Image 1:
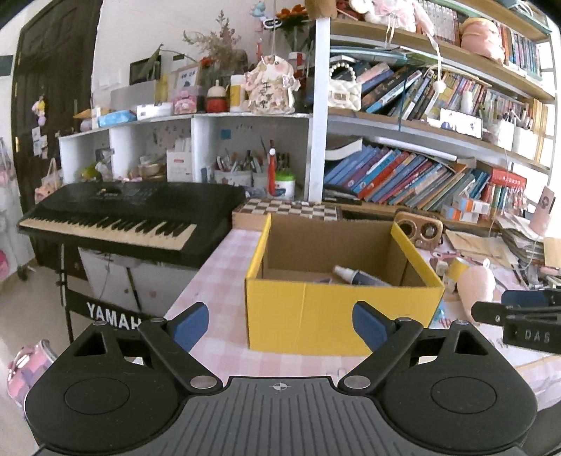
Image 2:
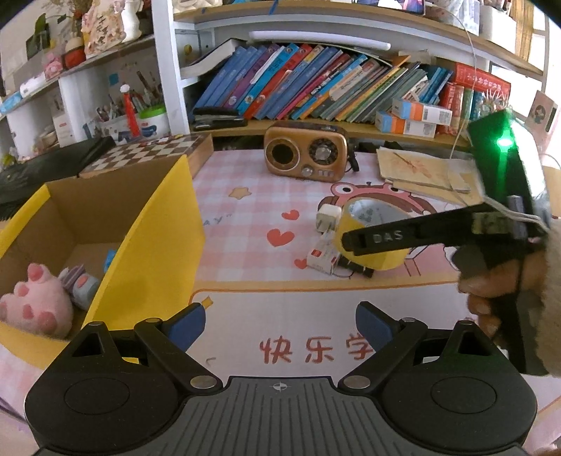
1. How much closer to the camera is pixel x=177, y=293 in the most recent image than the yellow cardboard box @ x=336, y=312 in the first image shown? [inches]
2.5 inches
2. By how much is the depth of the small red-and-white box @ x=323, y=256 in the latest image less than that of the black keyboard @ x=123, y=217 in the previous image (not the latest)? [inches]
15.6 inches
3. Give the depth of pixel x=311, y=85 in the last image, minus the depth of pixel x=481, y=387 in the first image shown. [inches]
18.7 inches
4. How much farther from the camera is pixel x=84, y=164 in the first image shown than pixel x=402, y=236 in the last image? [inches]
34.2 inches
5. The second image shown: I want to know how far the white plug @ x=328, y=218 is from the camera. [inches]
about 12.7 inches
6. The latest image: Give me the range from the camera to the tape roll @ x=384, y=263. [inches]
about 9.9 inches
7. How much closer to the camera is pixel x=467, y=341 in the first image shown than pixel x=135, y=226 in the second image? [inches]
3.4 inches
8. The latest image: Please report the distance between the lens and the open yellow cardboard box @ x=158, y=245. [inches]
about 7.5 inches
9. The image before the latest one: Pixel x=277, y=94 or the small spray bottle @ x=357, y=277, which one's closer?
the small spray bottle @ x=357, y=277
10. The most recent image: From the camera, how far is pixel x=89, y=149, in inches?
about 20.0 inches
